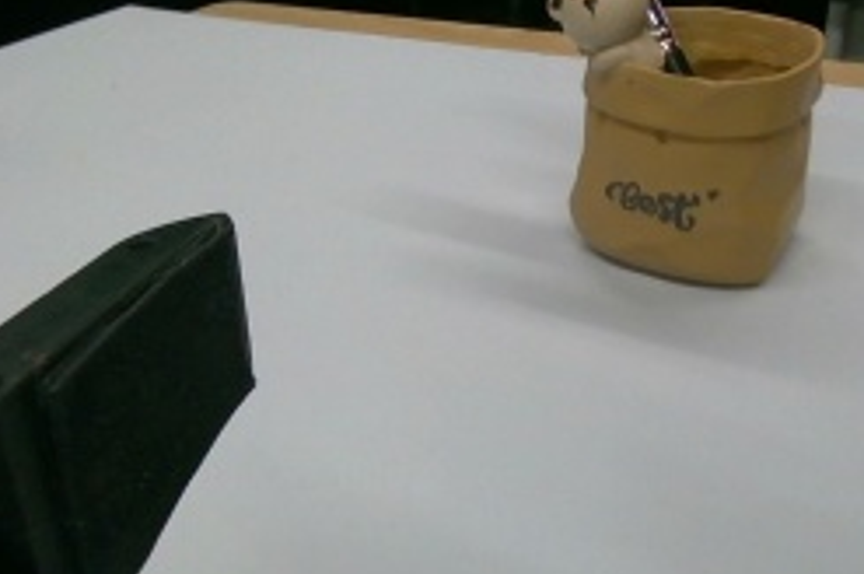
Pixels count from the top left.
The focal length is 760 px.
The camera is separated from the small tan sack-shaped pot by 9.4 inches.
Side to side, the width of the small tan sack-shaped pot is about 2.9 inches.
